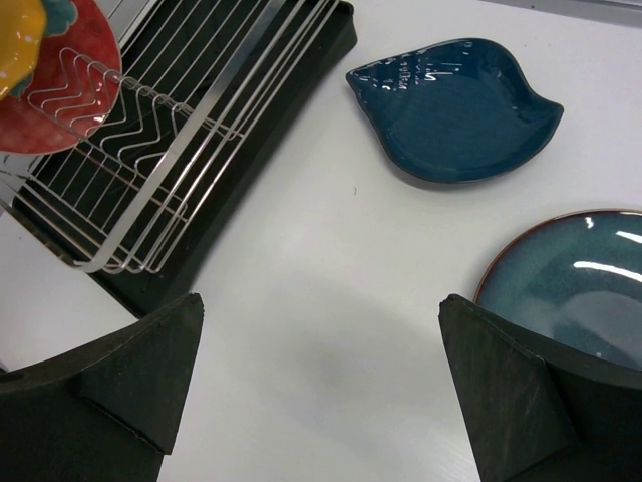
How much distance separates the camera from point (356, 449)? Roughly 0.345 meters.
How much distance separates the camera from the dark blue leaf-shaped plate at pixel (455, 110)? Roughly 0.392 meters.
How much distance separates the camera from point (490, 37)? Roughly 0.425 meters.
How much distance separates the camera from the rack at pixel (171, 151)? Roughly 0.327 meters.
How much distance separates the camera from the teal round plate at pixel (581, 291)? Roughly 0.322 meters.
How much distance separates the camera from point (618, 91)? Roughly 0.368 meters.
